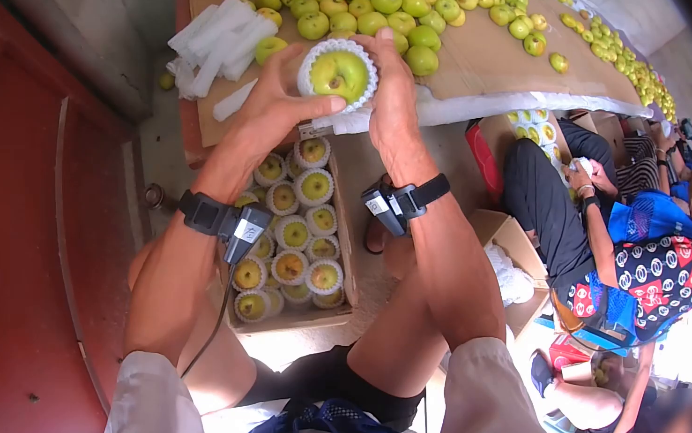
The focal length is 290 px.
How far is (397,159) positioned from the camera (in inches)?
11.94

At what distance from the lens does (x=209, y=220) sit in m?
0.258

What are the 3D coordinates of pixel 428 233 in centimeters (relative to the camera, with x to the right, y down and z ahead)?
(9.1, 1.7, 30.8)

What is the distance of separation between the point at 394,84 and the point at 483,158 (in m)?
0.787

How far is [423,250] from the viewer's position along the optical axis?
316mm

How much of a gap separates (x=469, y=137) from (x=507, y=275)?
1.713ft

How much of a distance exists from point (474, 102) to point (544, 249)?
421 millimetres

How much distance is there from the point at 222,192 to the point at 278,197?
0.369 m

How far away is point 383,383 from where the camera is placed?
1.340 ft

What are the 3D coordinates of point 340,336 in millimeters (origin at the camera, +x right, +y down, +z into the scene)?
(-12, 351, 795)

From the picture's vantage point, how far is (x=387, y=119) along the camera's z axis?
0.286 m

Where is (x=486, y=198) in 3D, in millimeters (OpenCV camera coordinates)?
(463, -67, 865)

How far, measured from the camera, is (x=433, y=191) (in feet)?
0.968

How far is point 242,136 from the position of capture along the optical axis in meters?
0.254

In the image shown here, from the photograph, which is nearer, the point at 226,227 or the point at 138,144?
the point at 226,227

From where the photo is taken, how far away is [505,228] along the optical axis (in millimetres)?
696

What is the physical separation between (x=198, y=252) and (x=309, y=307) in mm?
462

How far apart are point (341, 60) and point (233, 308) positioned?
510 millimetres

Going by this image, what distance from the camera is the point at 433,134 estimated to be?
38.02 inches
